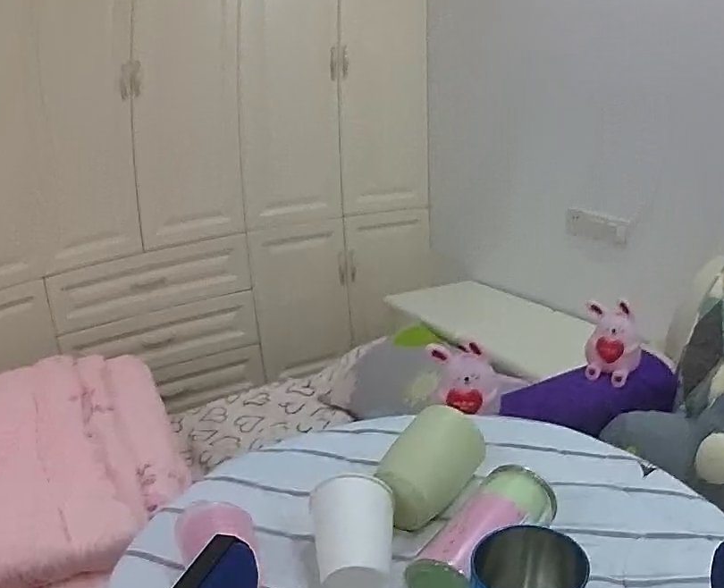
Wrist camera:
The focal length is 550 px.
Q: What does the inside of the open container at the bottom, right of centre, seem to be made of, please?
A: Shiny metal, perhaps stainless steel
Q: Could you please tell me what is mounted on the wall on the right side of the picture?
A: A white electrical socket panel
Q: Looking at this photo, what's the depth of the white cup @ x=352, y=540?
A: 0.37 m
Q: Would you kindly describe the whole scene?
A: This looks like a bedroom, with a round table covered in a striped cloth in the foreground holding several cups and containers. Behind it are a bed with a folded pink blanket, some cushions and two pink rabbit-like figures holding red hearts. Cream-coloured cupboards with drawers fill the left side, and a plain pale wall is on the right.
